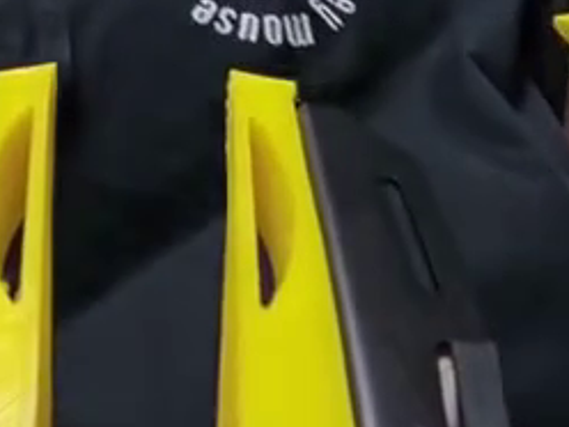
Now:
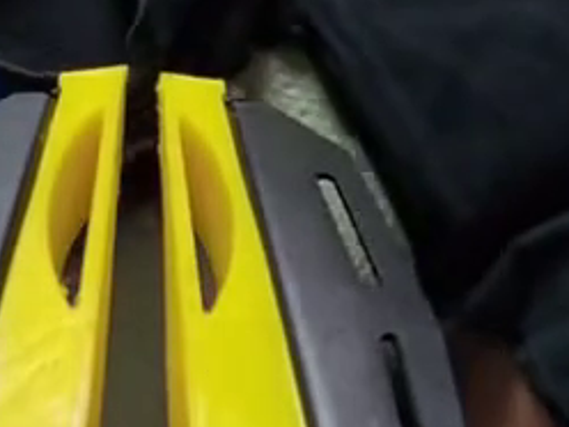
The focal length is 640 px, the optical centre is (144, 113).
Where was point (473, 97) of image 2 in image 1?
out of view
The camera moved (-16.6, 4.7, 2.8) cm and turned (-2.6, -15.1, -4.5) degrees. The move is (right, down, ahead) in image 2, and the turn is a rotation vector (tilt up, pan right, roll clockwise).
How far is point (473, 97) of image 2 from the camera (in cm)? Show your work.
Match in image 1: out of view, so can't triangulate
Depth by eye ≈ 25.6 cm
